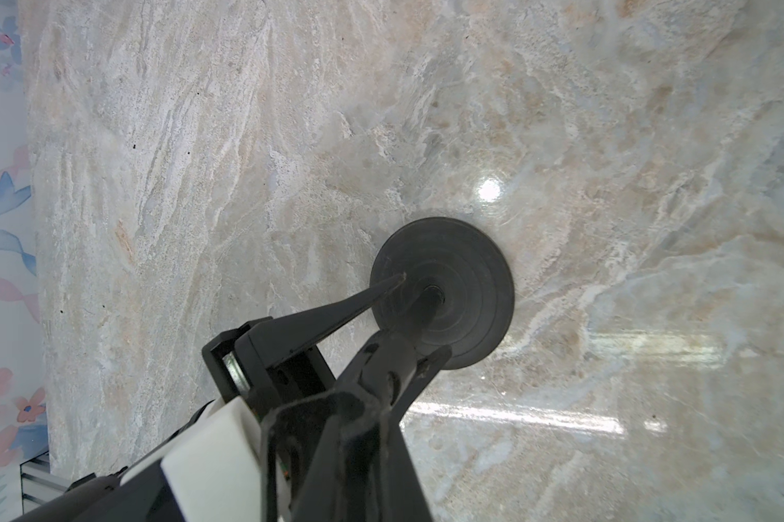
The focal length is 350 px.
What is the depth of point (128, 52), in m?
0.429
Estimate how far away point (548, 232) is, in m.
0.257
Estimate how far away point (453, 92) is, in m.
0.282
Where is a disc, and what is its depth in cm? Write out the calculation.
Position in the image: (441, 251)
Edge pixels: (381, 248), (507, 328)
Size in the image = sqrt((507 - 381)^2 + (328 - 248)^2) = 149 px
True size: about 11.3 cm
Depth = focal length * true size / size in the image = 350 * 11.3 / 149 = 26.5 cm
